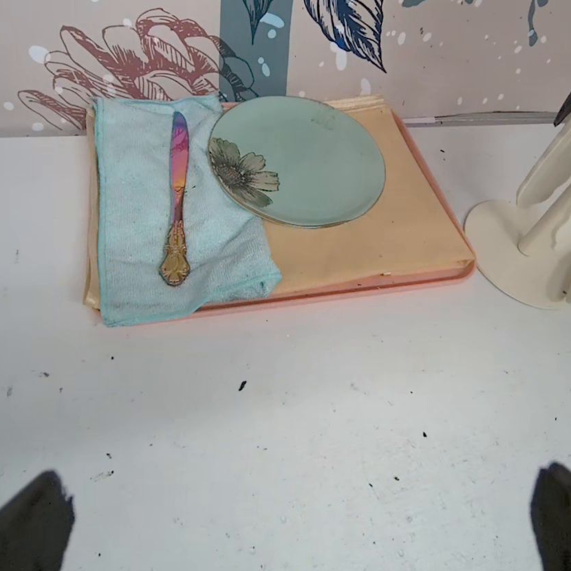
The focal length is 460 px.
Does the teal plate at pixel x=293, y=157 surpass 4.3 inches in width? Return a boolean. true
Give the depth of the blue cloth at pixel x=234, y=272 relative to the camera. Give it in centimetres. The depth is 38.9 centimetres.
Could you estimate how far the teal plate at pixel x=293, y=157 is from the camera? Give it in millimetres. It's 530 millimetres away.
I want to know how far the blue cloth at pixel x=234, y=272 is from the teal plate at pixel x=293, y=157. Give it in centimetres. Around 18.6 centimetres, point to point.
